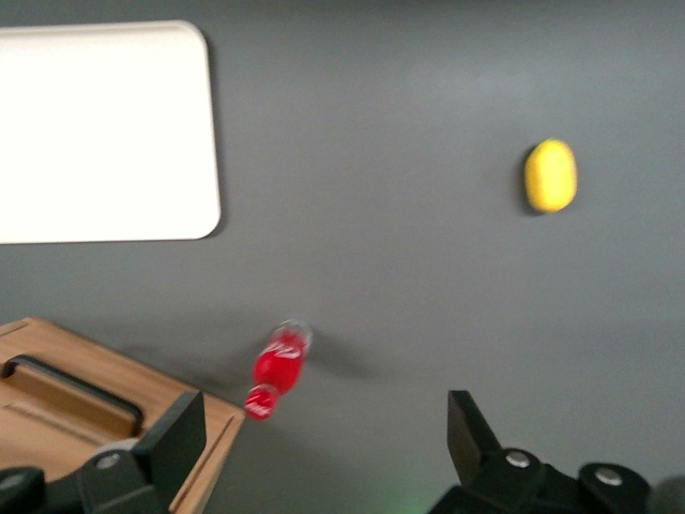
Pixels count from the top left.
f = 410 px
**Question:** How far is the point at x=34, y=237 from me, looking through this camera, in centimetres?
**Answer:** Around 55.8 cm.

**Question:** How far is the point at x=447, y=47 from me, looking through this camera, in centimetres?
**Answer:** Around 50.5 cm.

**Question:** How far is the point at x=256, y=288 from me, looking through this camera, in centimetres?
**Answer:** Around 56.8 cm.

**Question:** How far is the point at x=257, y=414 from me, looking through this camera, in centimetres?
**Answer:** Around 39.8 cm.

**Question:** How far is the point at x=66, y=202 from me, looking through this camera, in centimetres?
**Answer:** Around 54.8 cm.

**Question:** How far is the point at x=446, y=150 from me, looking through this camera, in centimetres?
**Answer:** Around 52.8 cm.

